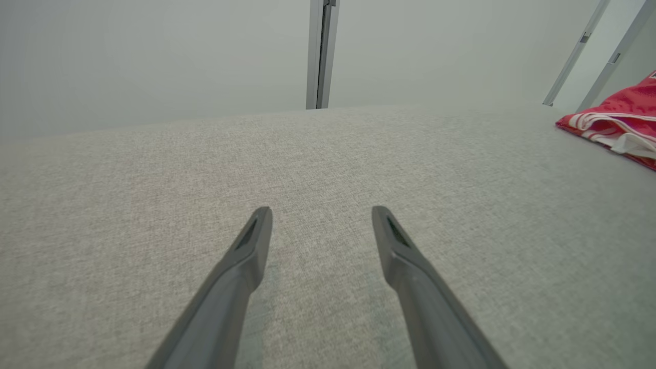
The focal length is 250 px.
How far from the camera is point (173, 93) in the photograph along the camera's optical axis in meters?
0.47

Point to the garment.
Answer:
(614, 123)

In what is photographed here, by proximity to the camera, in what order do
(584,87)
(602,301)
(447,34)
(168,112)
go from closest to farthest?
(602,301) → (168,112) → (447,34) → (584,87)

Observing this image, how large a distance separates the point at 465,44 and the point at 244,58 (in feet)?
1.92

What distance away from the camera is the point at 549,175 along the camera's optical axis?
224 millimetres

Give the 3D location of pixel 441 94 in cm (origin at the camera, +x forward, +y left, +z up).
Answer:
(74.8, -34.1, 25.5)

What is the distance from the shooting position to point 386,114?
0.32m

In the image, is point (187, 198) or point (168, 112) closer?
point (187, 198)

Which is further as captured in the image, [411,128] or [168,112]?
[168,112]

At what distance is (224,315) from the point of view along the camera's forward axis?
2.52 inches

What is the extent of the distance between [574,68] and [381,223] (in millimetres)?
1249

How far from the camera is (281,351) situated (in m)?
0.10

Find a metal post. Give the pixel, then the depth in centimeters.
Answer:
(321, 50), 55.7 centimeters

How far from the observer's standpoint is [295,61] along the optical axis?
536mm

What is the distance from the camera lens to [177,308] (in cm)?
10.3

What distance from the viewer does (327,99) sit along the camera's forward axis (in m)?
0.63

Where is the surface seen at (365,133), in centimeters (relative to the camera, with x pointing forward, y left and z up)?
(25.5, -3.9, 4.6)

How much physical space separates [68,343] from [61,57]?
1.591 ft

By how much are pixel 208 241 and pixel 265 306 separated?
4.7 cm
